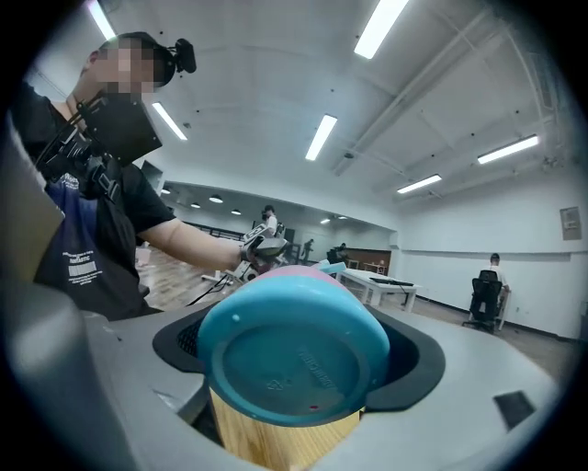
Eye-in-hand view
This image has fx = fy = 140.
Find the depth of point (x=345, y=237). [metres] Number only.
8.144
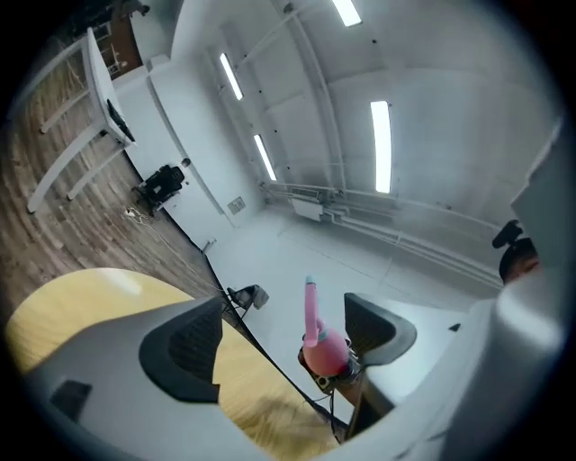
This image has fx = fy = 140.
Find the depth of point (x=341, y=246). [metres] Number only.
3.824
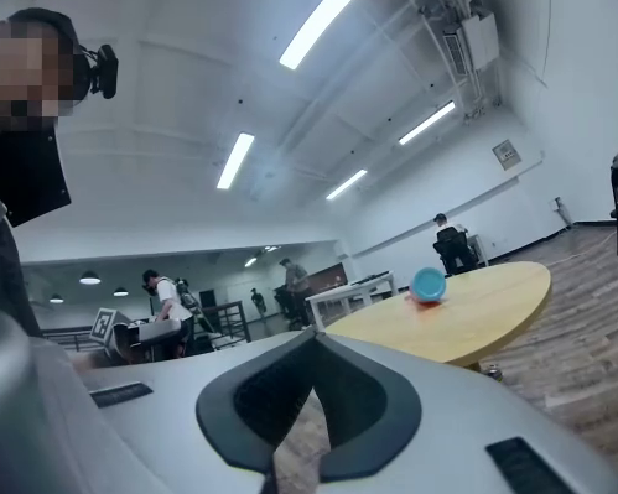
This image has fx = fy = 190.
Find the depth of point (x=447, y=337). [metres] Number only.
0.305
